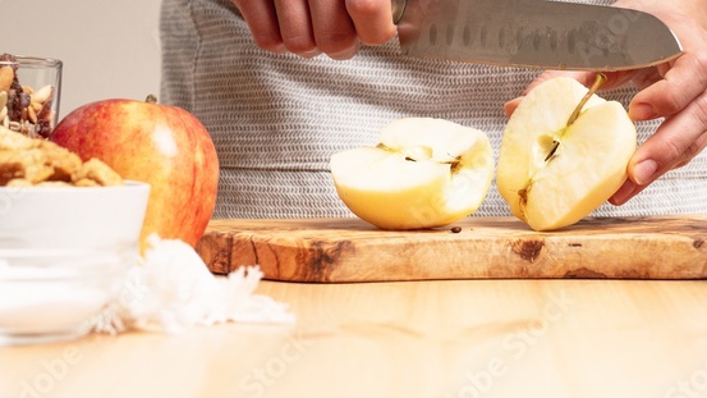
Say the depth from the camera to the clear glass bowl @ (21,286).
around 84.6 centimetres

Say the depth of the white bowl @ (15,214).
around 85.6 centimetres

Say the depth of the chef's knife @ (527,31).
around 117.8 centimetres

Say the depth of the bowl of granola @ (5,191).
around 86.1 centimetres

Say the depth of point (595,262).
around 109.7 centimetres

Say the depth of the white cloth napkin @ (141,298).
around 88.7 centimetres

